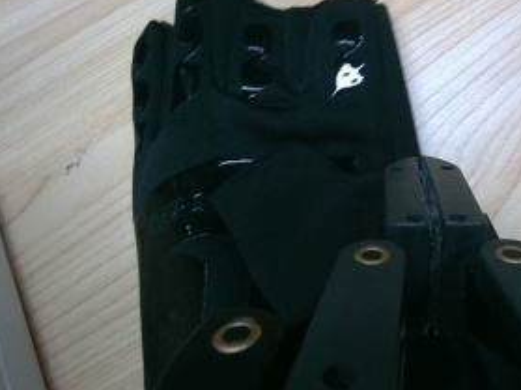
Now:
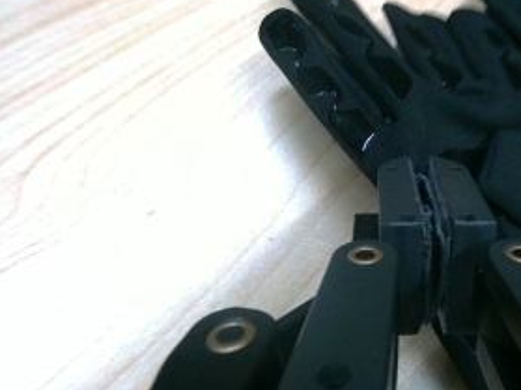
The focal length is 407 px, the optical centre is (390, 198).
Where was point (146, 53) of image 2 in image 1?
[470, 53]
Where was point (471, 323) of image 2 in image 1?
on the gripper
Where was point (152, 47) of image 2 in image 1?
[474, 47]
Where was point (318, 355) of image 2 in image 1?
on the gripper
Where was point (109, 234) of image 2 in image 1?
hidden
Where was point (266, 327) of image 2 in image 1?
on the gripper
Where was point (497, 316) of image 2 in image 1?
on the gripper
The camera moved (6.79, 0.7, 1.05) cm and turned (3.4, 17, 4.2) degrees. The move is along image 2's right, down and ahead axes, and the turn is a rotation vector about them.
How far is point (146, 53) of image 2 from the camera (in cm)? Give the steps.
In image 1: (470, 53)
Lens distortion: small
Without the rotation = (470, 53) rotated by (-3.4, -17, -4.2) degrees = (338, 80)
Shift in x = 338 − 146 = 192 px
Pixels from centre = 338 − 390 = -52 px
Depth = (focal length × move right − pixels from centre × move ahead) / shift = (407 × 6.79 − (-52) × 1.05) / 192 = (2763.53 − (-54.6)) / 192 = 2818.13 / 192 = 14.7 cm
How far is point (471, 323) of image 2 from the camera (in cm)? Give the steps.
In image 1: it moves with the camera, so can't triangulate
Estimated depth ≈ 8.6 cm
